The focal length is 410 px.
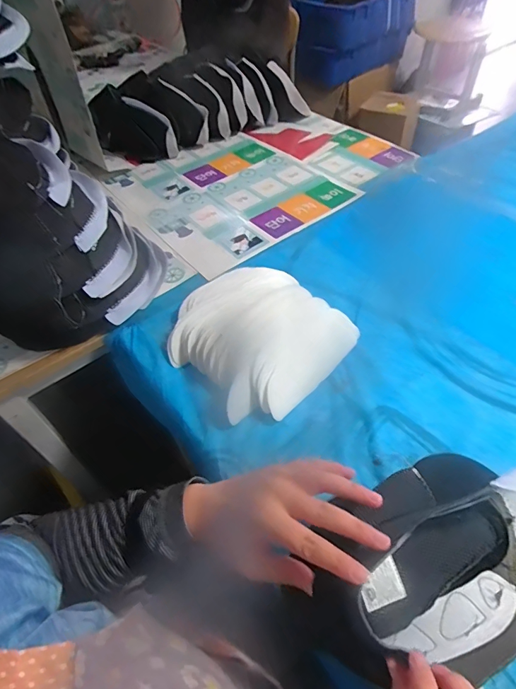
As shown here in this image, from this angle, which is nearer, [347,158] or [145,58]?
[347,158]

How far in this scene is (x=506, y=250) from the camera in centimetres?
70.6

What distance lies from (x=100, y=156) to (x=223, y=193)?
1.052 ft

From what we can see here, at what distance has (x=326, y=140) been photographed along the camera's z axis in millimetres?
1063

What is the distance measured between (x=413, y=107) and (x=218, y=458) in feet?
8.25

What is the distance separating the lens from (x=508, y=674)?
36.3 centimetres

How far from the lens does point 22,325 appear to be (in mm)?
565

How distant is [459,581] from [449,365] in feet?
0.94

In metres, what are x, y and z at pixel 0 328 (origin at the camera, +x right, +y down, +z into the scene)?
(-0.345, -0.021, 0.552)

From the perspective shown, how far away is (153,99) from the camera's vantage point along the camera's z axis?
3.172 ft

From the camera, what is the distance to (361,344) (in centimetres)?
61.5

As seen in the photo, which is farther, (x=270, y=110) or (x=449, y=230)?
(x=270, y=110)

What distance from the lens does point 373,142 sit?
3.432ft

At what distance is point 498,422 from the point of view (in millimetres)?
524

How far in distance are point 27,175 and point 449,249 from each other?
64.5 cm

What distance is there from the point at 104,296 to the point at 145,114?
0.59 m

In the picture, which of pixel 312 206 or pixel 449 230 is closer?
pixel 449 230

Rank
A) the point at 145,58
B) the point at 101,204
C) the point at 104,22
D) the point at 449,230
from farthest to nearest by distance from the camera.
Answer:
1. the point at 104,22
2. the point at 145,58
3. the point at 449,230
4. the point at 101,204

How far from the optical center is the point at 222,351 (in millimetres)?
574

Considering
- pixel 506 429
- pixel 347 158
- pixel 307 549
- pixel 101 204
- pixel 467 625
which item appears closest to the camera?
pixel 307 549

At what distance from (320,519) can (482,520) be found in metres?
0.20

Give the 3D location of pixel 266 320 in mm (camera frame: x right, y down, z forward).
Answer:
(12, -33, 579)

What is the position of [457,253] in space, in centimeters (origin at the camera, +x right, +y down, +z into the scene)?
(34.2, -15.5, 70.6)
